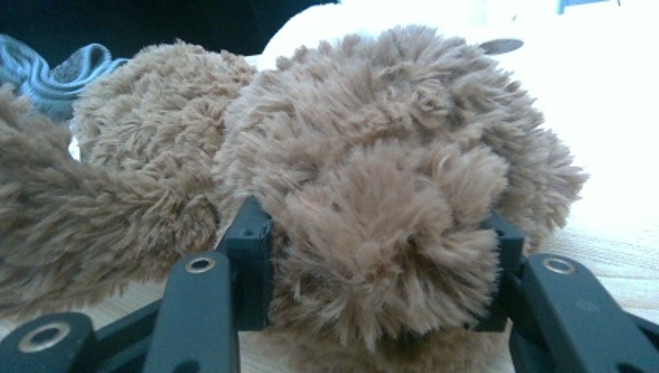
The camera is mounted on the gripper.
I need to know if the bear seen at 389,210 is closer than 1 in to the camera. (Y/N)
N.
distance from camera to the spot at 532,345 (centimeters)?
~6.3 cm.
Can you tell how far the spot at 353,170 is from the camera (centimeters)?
~7.4 cm.
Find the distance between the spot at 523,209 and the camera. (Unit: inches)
~3.5 in.
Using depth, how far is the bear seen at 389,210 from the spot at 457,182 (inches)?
~0.6 in.
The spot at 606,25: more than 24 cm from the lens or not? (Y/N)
Y.
